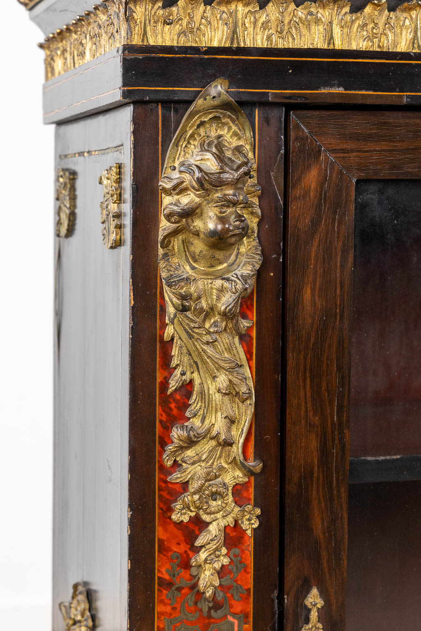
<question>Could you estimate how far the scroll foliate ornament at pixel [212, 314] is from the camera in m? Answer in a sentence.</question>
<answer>The distance from the camera to the scroll foliate ornament at pixel [212, 314] is 0.897 meters.</answer>
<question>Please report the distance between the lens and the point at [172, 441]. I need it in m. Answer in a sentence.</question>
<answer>The camera's distance to the point at [172, 441] comes out to 0.902 meters.</answer>
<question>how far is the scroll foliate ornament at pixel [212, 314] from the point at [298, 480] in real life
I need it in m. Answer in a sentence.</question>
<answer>distance from the point at [298, 480] to the scroll foliate ornament at pixel [212, 314] is roughly 0.121 meters</answer>
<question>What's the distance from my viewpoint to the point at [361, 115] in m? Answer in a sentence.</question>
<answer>The point at [361, 115] has a depth from the camera of 0.913 meters.</answer>
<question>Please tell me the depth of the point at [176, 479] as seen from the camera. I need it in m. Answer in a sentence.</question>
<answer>The camera sees the point at [176, 479] at a depth of 0.903 meters.</answer>
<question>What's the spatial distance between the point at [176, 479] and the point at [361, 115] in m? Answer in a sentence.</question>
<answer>The straight-line distance between the point at [176, 479] and the point at [361, 115] is 0.254 meters.</answer>
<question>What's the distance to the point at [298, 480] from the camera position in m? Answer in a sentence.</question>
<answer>The distance between the lens and the point at [298, 480] is 0.926 meters.</answer>
